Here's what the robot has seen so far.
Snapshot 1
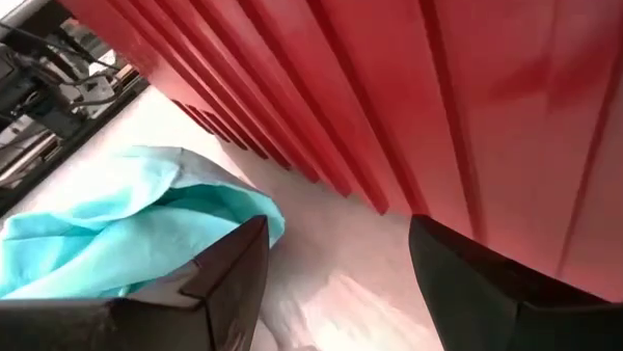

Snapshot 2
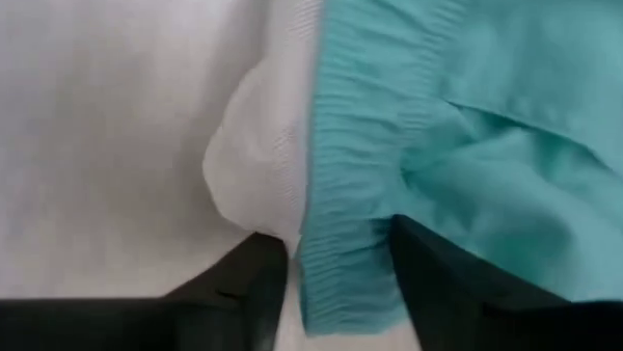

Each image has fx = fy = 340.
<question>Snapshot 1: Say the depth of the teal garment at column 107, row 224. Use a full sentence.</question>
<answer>The distance from the camera to the teal garment at column 107, row 224 is 190 millimeters.</answer>
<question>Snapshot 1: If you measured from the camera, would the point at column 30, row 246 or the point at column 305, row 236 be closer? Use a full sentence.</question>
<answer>In the depth comparison of the point at column 30, row 246 and the point at column 305, row 236, the closer one is the point at column 30, row 246.</answer>
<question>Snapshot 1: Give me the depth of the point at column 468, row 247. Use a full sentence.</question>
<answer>The point at column 468, row 247 has a depth from the camera of 82 millimeters.</answer>
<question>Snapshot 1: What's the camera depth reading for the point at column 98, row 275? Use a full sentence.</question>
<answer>As far as I can tell, the point at column 98, row 275 is 168 millimeters from the camera.</answer>
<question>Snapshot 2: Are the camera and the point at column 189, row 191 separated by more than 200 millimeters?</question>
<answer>no</answer>
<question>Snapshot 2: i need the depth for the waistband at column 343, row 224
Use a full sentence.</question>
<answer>The waistband at column 343, row 224 has a depth from the camera of 100 millimeters.</answer>
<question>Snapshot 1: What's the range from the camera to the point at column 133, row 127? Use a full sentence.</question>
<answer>The point at column 133, row 127 has a depth from the camera of 529 millimeters.</answer>
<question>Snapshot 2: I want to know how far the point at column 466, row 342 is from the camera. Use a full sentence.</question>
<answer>The camera depth at the point at column 466, row 342 is 65 millimeters.</answer>
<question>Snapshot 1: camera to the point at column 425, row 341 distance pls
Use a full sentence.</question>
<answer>From where the picture was taken, the point at column 425, row 341 is about 183 millimeters away.</answer>
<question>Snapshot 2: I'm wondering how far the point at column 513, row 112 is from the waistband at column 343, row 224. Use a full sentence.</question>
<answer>As the crow flies, the waistband at column 343, row 224 to the point at column 513, row 112 is 79 millimeters.</answer>
